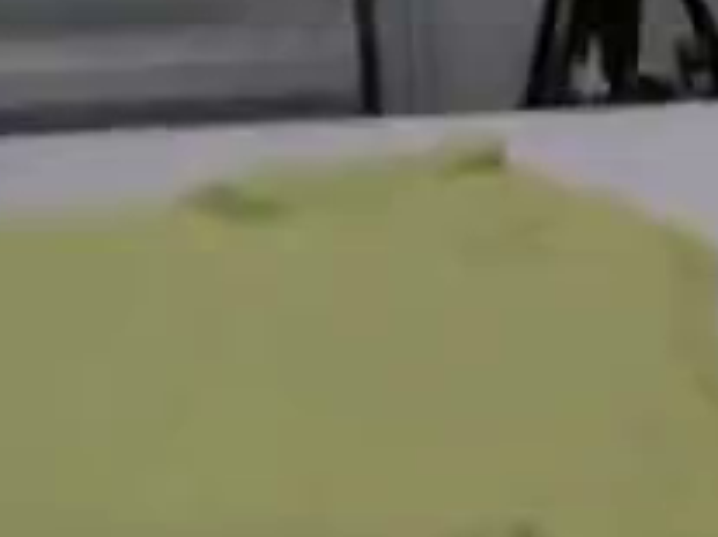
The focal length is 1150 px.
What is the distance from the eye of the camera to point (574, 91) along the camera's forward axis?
4.054ft

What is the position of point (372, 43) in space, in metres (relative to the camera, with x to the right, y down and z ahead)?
(0.016, -0.196, 1.045)

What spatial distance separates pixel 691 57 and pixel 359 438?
967 mm

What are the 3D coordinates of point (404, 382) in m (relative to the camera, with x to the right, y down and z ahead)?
(0.018, 0.044, 0.435)

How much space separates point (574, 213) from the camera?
57.2cm

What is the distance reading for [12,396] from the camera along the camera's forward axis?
45.2 cm

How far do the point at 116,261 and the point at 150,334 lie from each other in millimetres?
85

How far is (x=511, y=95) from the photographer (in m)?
1.66

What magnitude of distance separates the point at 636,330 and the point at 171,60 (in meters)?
0.81

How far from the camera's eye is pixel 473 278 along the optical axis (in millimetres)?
517

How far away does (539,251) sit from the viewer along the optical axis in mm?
537

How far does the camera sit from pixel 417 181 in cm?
63.2

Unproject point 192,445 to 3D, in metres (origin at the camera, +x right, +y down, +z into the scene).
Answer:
(-0.057, 0.062, 0.408)

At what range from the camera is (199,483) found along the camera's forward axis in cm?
38.6

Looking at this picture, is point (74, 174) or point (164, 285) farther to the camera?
point (74, 174)

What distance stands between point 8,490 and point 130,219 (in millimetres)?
251

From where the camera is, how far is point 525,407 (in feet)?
1.34

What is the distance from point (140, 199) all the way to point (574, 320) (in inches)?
11.16

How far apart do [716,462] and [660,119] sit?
387 millimetres
